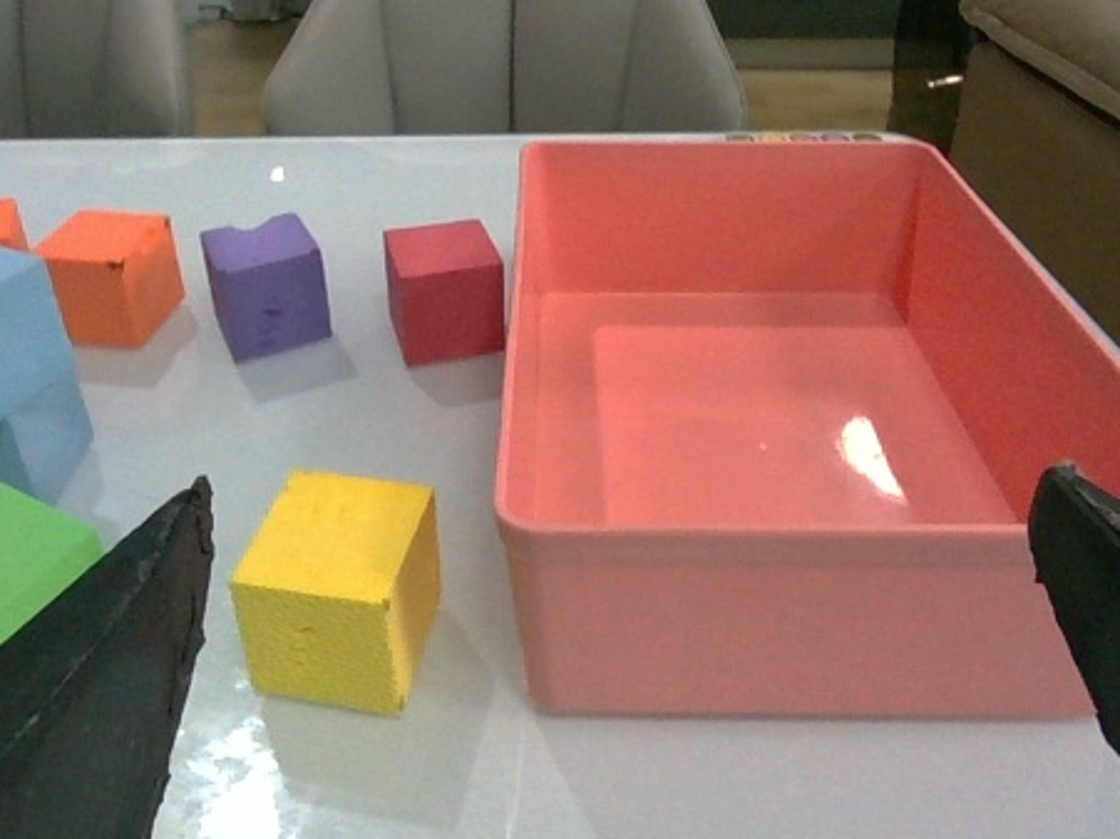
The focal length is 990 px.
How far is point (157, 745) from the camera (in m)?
0.09
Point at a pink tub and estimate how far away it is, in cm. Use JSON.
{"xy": [798, 594], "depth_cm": 32.9}
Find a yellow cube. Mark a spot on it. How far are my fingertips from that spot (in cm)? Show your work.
Where the fingertips would meet: at (577, 502), depth ≈ 10.0 cm
Yellow cube: at (336, 589), depth ≈ 34.6 cm
Ahead = object depth - fingertip depth = 34.6 - 10.0 = 24.6 cm
Right of the fingertips ≈ -6.5 cm
Down from the fingertips ≈ 8.6 cm
Straight-line distance = √(ahead² + right² + down²) = √(24.6² + (-6.5)² + 8.6²) = 26.9 cm
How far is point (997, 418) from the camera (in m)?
0.48
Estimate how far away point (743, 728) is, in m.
0.37
